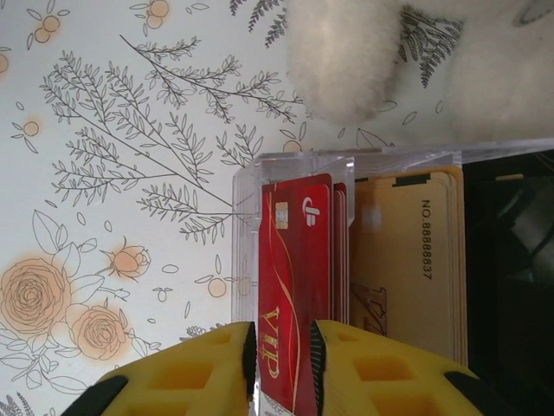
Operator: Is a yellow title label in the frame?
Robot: No.
Operator: Is a red credit card visible?
Robot: Yes.
